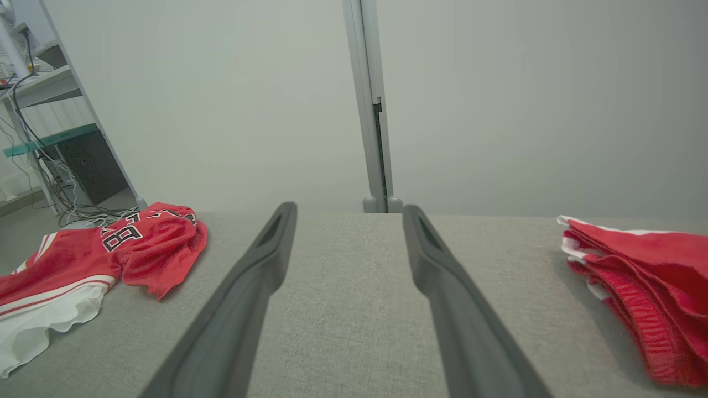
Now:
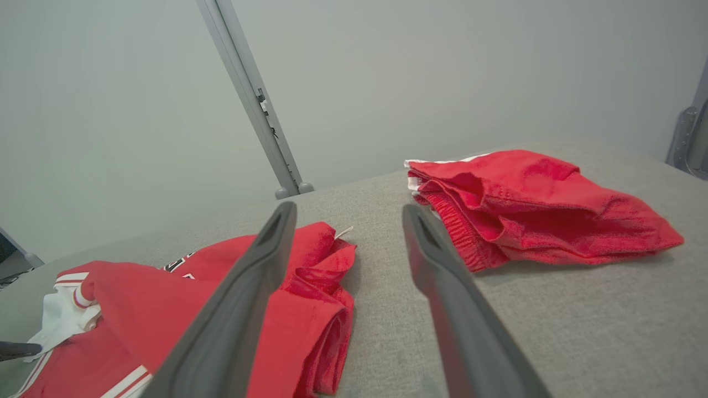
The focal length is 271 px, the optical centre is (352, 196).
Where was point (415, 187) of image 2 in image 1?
[574, 252]
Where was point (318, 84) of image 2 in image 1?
[440, 103]
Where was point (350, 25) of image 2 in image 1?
[492, 49]
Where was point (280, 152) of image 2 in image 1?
[379, 162]
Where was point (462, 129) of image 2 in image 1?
[589, 180]
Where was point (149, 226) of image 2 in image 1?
[242, 201]
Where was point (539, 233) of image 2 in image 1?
out of view
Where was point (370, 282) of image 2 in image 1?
hidden
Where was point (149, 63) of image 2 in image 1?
[285, 57]
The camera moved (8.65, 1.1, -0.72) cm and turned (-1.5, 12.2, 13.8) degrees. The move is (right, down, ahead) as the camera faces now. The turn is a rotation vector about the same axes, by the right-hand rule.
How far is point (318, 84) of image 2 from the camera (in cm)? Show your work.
Match in image 1: (440, 103)
Lens distortion: small
Without the rotation = (440, 103) rotated by (1.5, -12.2, -13.8) degrees = (356, 87)
Disparity in x = 356 - 318 = 38 px
Pixels from centre = 356 - 352 = 4 px
Depth = (focal length * move right - pixels from centre * move ahead) / disparity = (271 * 8.65 - 4 * (-0.72)) / 38 = (2344.15 - (-2.88)) / 38 = 2347.03 / 38 = 61.8 cm
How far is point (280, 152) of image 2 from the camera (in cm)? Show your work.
Match in image 1: (379, 162)
Lens distortion: small
Without the rotation = (379, 162) rotated by (1.5, -12.2, -13.8) degrees = (312, 156)
Disparity in x = 312 - 280 = 32 px
Pixels from centre = 312 - 352 = -40 px
Depth = (focal length * move right - pixels from centre * move ahead) / disparity = (271 * 8.65 - (-40) * (-0.72)) / 32 = (2344.15 - 28.8) / 32 = 2315.35 / 32 = 72.4 cm
